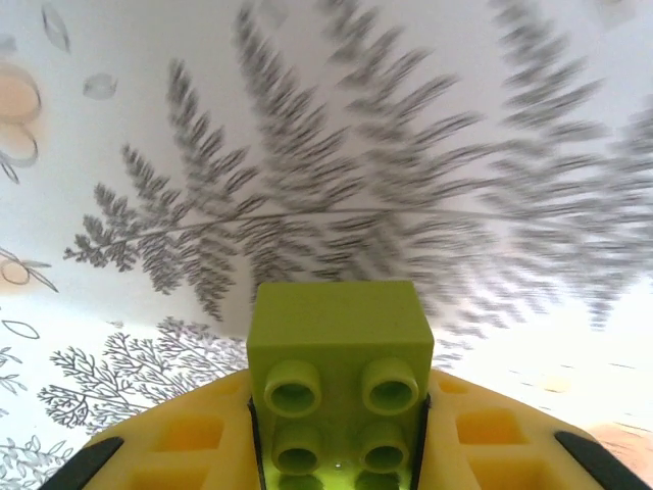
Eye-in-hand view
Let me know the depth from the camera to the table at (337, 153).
0.088m
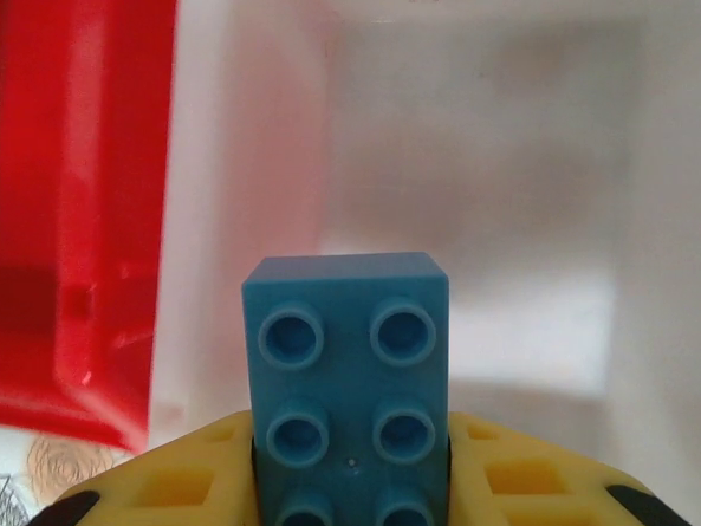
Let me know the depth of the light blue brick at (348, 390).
0.070m
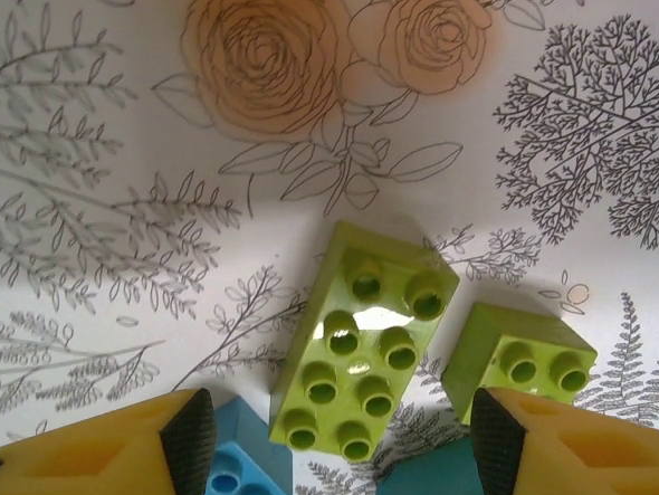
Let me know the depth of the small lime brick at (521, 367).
0.121m
